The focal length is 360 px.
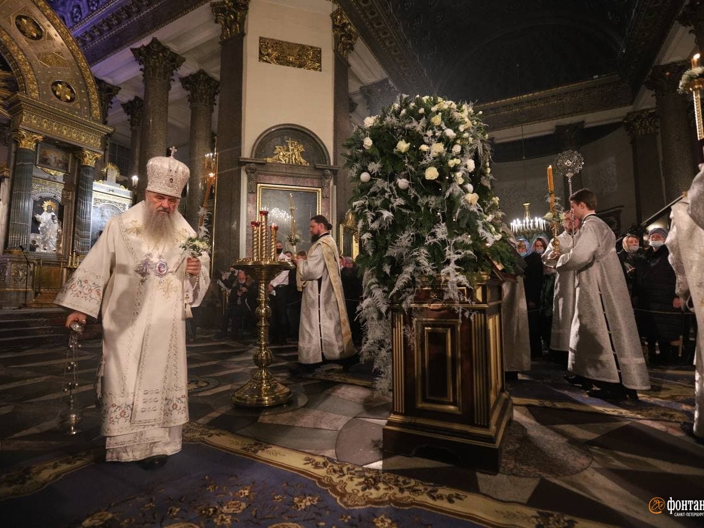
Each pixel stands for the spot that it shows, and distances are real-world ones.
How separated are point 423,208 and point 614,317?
8.74 feet

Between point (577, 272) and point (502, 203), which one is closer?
point (577, 272)

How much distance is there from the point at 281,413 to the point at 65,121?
40.6ft

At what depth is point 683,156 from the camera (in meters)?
11.1

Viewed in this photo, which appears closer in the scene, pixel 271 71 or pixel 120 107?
pixel 271 71

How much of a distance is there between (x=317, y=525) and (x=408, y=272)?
1.53 m

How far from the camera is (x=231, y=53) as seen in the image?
961 centimetres

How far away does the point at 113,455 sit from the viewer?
7.58 feet

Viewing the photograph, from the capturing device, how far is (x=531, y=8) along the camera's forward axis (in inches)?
617

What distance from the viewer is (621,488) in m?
2.03

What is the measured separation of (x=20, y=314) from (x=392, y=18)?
541 inches

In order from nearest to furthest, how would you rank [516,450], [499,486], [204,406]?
[499,486] < [516,450] < [204,406]

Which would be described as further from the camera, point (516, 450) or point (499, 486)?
point (516, 450)

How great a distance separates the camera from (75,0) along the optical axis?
12.5 m

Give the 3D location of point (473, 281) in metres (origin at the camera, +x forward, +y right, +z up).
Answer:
(2.41, 0.81, -0.12)

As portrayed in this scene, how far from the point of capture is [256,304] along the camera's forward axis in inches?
318

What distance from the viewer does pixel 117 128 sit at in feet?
58.8

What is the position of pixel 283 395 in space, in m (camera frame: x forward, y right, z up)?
(3.63, -0.70, -1.33)

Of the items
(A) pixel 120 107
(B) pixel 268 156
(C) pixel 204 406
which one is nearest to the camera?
(C) pixel 204 406

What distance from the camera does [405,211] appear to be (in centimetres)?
260

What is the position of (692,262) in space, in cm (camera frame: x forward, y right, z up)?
(272, 255, 1)

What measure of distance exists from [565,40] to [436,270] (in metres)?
18.8

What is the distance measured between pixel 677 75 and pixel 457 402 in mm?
15183
